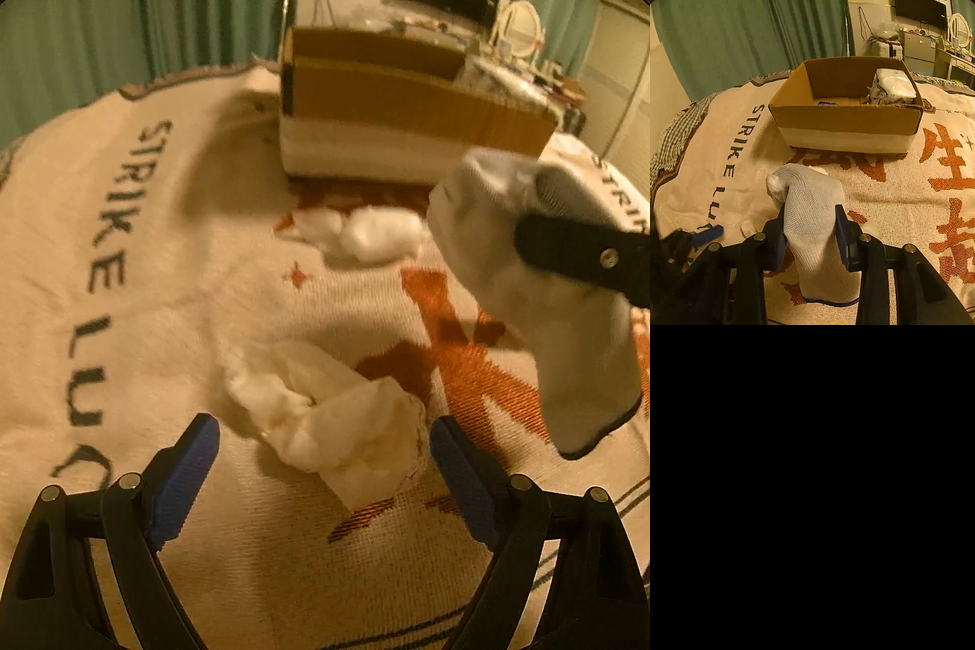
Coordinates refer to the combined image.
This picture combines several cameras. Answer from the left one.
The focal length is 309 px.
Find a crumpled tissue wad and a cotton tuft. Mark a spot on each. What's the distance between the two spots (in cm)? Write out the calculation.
Crumpled tissue wad: at (326, 415), depth ~ 12.0 cm
Cotton tuft: at (371, 233), depth ~ 17.8 cm
Offset in the image plane ~ 9.8 cm
Depth offset = 17.8 - 12.0 = 5.8 cm
Straight-line distance = sqrt(offset in the image plane**2 + depth offset**2) = sqrt(9.8**2 + 5.8**2) = 11.4 cm
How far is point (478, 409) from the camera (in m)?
0.151
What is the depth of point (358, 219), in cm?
18.3
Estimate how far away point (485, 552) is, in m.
0.109
